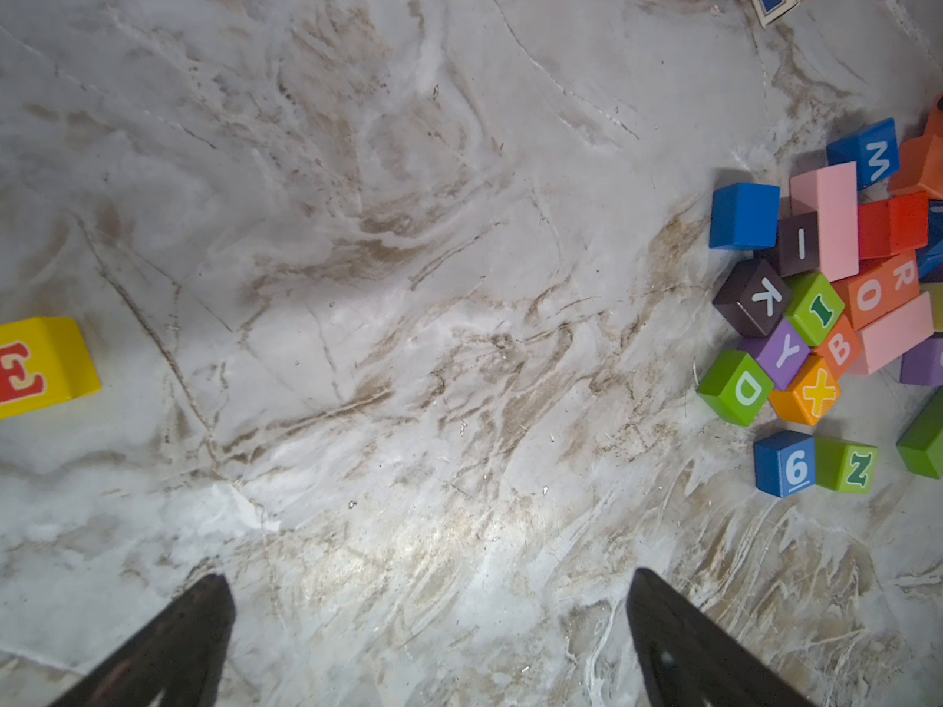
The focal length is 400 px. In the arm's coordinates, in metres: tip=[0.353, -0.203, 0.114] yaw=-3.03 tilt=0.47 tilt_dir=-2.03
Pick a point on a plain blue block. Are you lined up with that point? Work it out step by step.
Plain blue block: pixel (745, 204)
Where the gripper would land: (375, 462)
Offset right in the picture: about 0.192 m
Offset up in the picture: about 0.121 m
Picture right, in the arm's axes = (cos(yaw), sin(yaw)) = (cos(-3.03), sin(-3.03)) = (-0.994, -0.111)
Picture up, in the arm's axes = (-sin(yaw), cos(yaw)) = (0.111, -0.994)
Move = offset right * picture right + offset up * picture up = 0.192 * (-0.994, -0.111) + 0.121 * (0.111, -0.994) = (-0.177, -0.142) m
Goal = tip + move = (0.353, -0.203) + (-0.177, -0.142) = (0.176, -0.345) m
Length of the move = sqrt((-0.177)^2 + (-0.142)^2) = 0.227 m
Lined up (within 0.02 m)? 0.227 >= 0.02, so no
